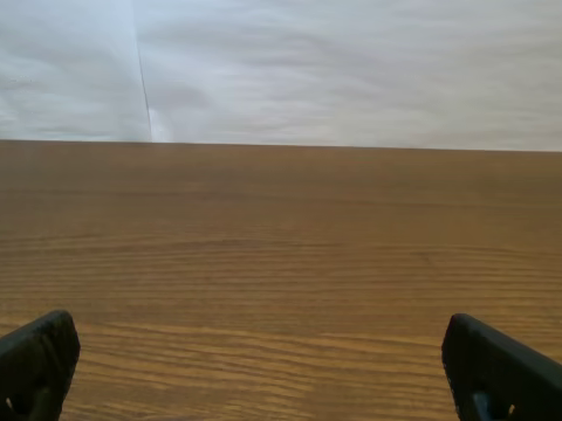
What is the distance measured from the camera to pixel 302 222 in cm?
45.1

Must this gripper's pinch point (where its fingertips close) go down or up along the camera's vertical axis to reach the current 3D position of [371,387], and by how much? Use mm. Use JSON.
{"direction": "down", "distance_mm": 94}

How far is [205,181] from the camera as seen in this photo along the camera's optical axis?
52.9 centimetres

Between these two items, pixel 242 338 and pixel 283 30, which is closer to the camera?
pixel 242 338

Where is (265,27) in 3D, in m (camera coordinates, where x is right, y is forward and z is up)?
(-0.023, 0.543, 0.259)

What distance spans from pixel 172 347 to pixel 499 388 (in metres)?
0.263

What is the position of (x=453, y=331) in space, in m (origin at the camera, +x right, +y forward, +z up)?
(0.042, 0.096, -0.030)

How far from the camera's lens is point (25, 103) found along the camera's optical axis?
2.005ft

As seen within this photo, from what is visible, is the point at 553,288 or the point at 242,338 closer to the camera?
the point at 242,338

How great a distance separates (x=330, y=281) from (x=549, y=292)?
0.648 ft

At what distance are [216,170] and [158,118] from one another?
0.152 meters

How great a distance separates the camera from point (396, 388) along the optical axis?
10.77 inches

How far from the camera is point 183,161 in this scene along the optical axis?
0.583 m

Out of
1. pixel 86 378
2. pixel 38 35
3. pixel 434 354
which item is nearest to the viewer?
pixel 86 378

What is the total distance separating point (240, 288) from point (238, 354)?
0.074 metres

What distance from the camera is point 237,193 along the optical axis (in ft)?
1.651

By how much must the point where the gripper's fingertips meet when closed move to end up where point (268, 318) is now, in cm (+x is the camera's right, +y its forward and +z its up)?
(-0.5, 22.7, -6.1)

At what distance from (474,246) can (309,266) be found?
7.15 inches

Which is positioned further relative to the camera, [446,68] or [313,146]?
[313,146]

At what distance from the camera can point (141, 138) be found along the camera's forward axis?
0.641 meters

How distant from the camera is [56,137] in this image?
2.113ft

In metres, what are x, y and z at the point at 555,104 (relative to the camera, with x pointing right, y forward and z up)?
(0.409, 0.596, 0.158)

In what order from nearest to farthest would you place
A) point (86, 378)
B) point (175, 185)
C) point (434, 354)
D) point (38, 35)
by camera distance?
1. point (86, 378)
2. point (434, 354)
3. point (175, 185)
4. point (38, 35)

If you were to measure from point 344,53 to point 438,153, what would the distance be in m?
0.219

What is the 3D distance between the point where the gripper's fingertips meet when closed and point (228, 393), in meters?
0.195

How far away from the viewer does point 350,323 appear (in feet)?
1.062

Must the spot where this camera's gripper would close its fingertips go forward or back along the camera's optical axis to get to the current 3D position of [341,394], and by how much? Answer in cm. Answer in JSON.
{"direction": "forward", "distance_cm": 16.9}
